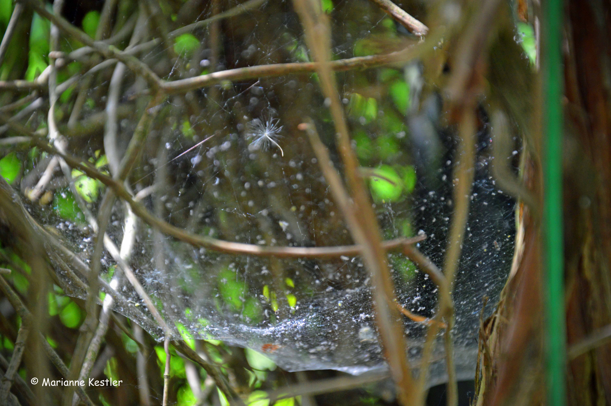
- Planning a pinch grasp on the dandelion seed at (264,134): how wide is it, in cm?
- 1.9 cm
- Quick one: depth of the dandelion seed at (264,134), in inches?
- 10.0 in
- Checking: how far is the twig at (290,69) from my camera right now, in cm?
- 23.3 cm
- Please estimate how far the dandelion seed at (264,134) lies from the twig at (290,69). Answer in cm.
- 3.8 cm
